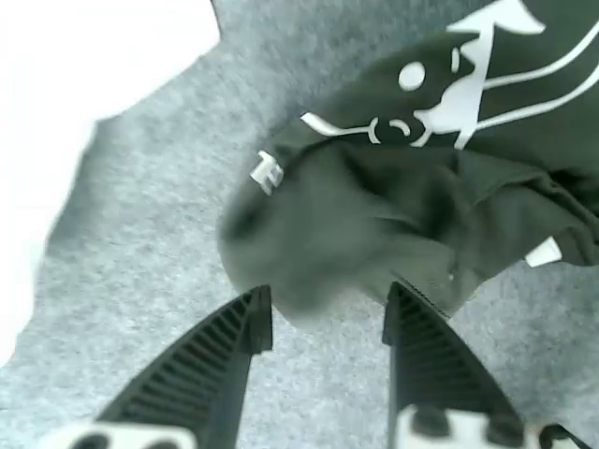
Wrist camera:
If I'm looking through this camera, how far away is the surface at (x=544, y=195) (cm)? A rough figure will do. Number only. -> 17
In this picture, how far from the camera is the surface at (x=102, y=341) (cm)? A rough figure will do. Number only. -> 22
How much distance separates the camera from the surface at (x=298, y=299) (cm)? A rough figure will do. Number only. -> 19
